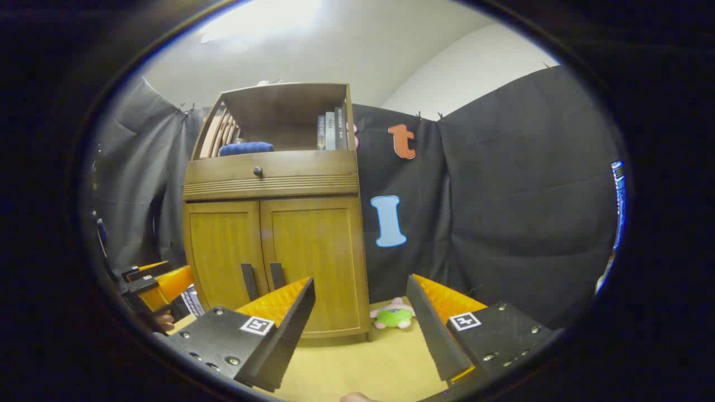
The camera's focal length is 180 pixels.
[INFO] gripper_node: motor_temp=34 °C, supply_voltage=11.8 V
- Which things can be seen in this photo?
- The photo shows a wooden cabinet, books, a rolled blue cloth, two decorative letters, a pink and green plush toy, dark curtains and black and orange gripper jaws.
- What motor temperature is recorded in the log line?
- The recorded motor temperature is 34 °C.
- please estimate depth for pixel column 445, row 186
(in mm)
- Along the camera's viewing axis, pixel column 445, row 186 is 1101 millimetres out.
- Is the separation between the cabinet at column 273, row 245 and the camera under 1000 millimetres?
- Yes
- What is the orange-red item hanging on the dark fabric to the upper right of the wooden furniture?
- A letter "t"
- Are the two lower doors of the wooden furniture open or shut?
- Shut
